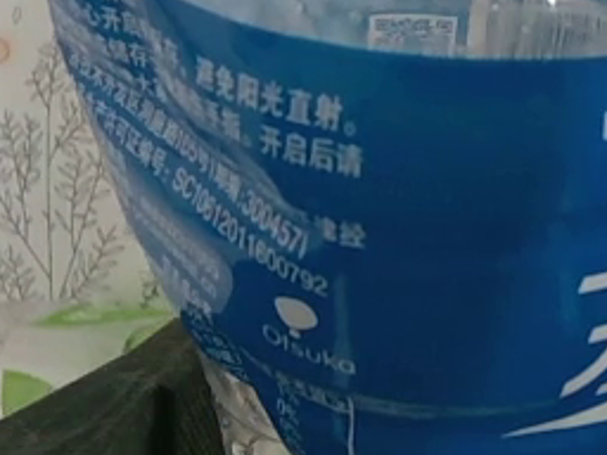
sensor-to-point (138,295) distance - 0.35 m
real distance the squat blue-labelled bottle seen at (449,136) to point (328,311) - 0.02 m
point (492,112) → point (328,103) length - 0.01 m
